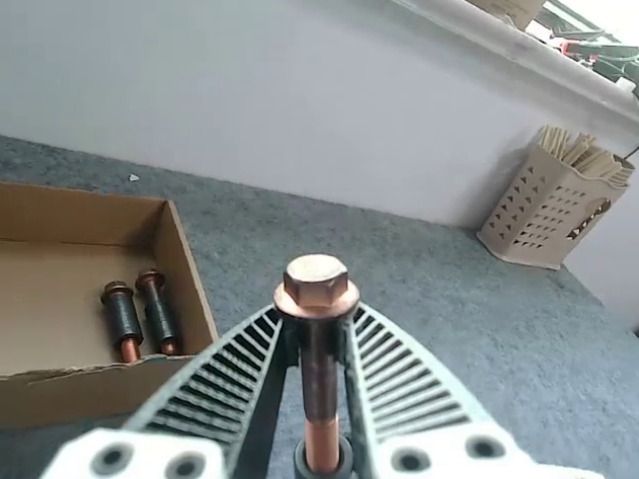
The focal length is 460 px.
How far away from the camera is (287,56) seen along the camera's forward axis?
46.1cm

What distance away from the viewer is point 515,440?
1.263 feet

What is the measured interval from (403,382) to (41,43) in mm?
432

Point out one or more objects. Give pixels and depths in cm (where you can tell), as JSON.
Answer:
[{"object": "black sleeve", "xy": [322, 477]}, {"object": "cardboard box", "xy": [186, 271], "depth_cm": 31.4}, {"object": "copper bolt", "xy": [317, 291], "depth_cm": 11.1}]

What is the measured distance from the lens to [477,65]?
542 millimetres

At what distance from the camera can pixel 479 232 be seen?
2.327ft

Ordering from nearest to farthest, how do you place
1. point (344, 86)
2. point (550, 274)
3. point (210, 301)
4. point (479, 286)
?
1. point (210, 301)
2. point (344, 86)
3. point (479, 286)
4. point (550, 274)

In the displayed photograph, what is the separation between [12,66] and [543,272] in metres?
0.715

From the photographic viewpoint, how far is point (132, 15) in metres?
0.395

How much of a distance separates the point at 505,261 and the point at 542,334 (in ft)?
0.518

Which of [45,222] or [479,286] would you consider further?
[479,286]

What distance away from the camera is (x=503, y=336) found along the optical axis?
20.07 inches

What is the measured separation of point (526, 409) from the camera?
42.3 cm

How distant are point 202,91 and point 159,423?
1.382 ft

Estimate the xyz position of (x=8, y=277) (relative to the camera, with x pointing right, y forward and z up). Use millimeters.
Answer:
(-206, 304, -25)

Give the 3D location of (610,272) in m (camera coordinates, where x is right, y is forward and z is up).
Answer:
(0.561, 0.884, -0.064)

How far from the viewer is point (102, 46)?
402mm

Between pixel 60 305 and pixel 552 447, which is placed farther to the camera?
pixel 552 447
